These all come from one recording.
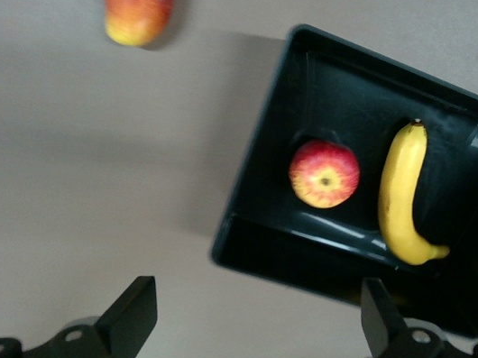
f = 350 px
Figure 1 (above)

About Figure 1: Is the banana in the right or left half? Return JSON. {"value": "right"}
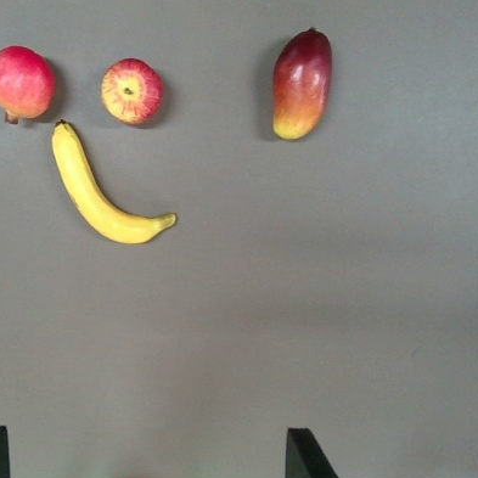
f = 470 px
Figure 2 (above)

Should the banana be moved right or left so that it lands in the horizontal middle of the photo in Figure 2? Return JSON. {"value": "right"}
